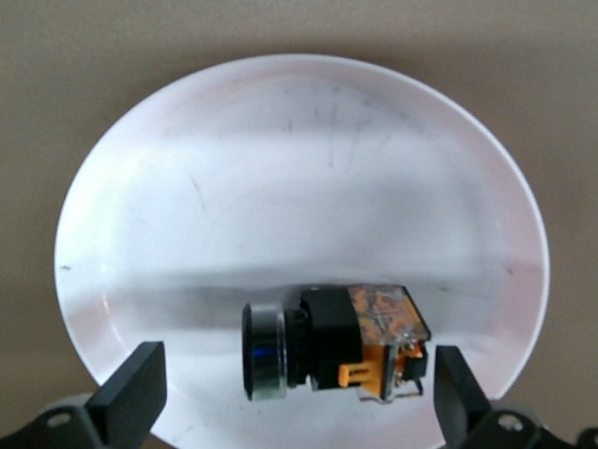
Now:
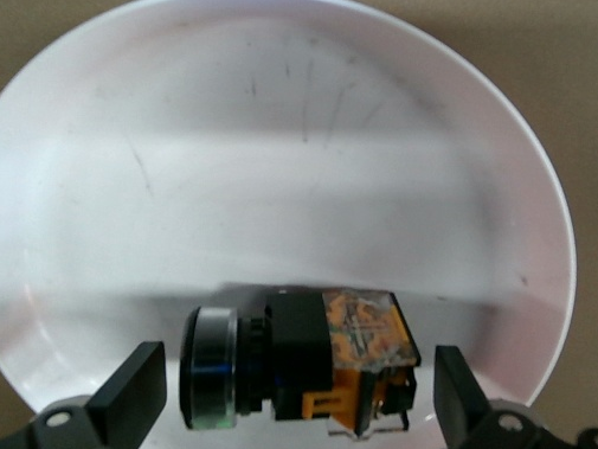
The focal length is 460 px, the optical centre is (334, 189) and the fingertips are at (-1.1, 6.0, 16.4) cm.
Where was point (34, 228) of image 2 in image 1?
[111, 244]
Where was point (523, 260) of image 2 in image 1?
[507, 254]
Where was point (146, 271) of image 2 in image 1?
[200, 276]
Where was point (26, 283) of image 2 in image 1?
[103, 292]
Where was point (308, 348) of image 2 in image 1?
[341, 330]
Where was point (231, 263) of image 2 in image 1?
[271, 266]
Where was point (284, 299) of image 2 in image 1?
[317, 294]
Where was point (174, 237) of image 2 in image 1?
[224, 247]
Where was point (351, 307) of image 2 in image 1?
[371, 298]
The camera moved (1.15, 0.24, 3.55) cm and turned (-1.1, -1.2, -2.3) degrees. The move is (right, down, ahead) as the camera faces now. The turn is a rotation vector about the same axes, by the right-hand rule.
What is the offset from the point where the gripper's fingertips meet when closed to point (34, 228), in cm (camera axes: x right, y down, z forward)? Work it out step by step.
Same point in image 1: (111, 244)
Lens distortion: small
With the camera's turn undone = (111, 244) rotated by (1.1, 1.2, 2.3) degrees = (121, 226)
Parallax in x = 121 - 34 = 87 px
Pixels from centre = 121 - 334 = -213 px
Depth = (focal length * move right - pixels from centre * move ahead) / parallax = (460 * 1.15 - (-213) * 3.55) / 87 = (529 - (-756.15)) / 87 = 1285.15 / 87 = 14.8 cm
Right of the camera = (x - centre x) * depth / focal length = (34 - 334) * 14.8 / 460 = -9.7 cm
Down from the camera = (y - centre y) * depth / focal length = (228 - 189) * 14.8 / 460 = 1.3 cm
Offset = (right, down, depth) - fingertips = (-9.7, 1.3, 14.8) - (-1.1, 6.0, 16.4) = (-8.6, -4.7, -1.6) cm
Between the fingers? no
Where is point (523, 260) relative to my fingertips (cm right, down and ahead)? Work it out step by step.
Same point in image 1: (507, 254)
Lens distortion: small
With the camera's turn undone = (507, 254) rotated by (1.1, 1.2, 2.3) degrees = (515, 253)
Parallax in x = 515 - 523 = -8 px, too small to triangulate
Depth: about 14.4 cm
Right of the camera = (x - centre x) * depth / focal length = (523 - 334) * 14.4 / 460 = 5.9 cm
Down from the camera = (y - centre y) * depth / focal length = (260 - 189) * 14.4 / 460 = 2.2 cm
Offset = (right, down, depth) - fingertips = (5.9, 2.2, 14.4) - (-1.1, 6.0, 16.4) = (7.0, -3.8, -2.0) cm
Between the fingers? no
